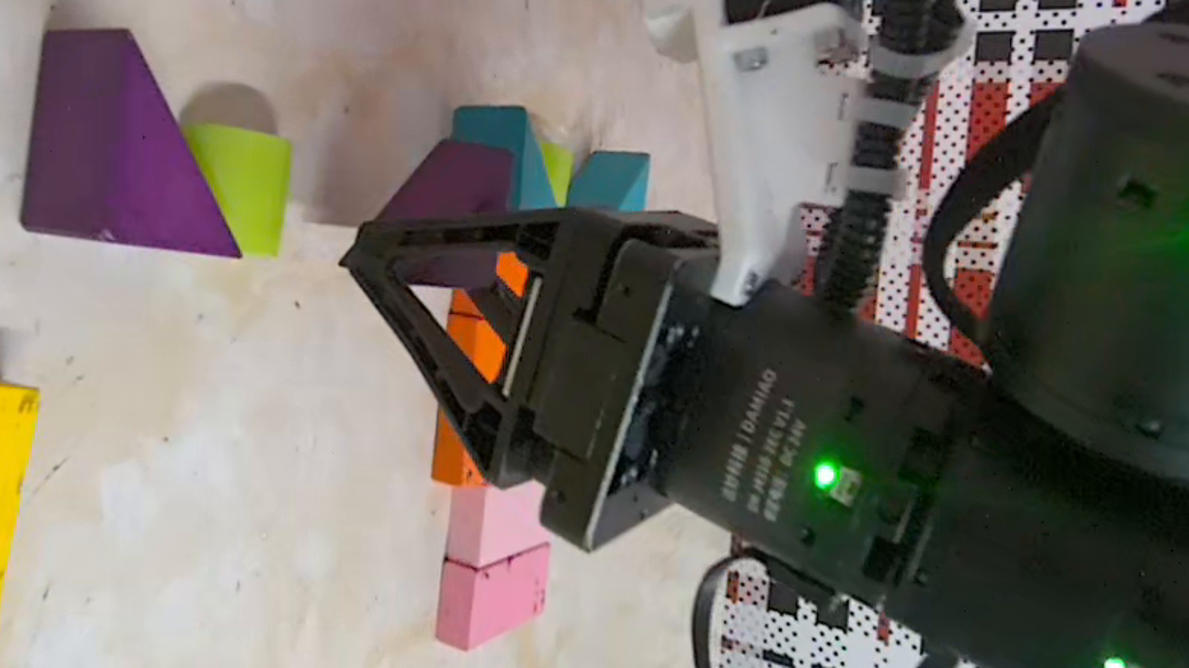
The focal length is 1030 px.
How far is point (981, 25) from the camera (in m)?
0.669
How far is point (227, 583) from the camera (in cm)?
28.7
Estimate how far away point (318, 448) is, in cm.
31.6
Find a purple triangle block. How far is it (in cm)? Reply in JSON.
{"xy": [117, 185], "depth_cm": 21.3}
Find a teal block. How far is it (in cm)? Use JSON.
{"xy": [501, 129], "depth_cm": 35.4}
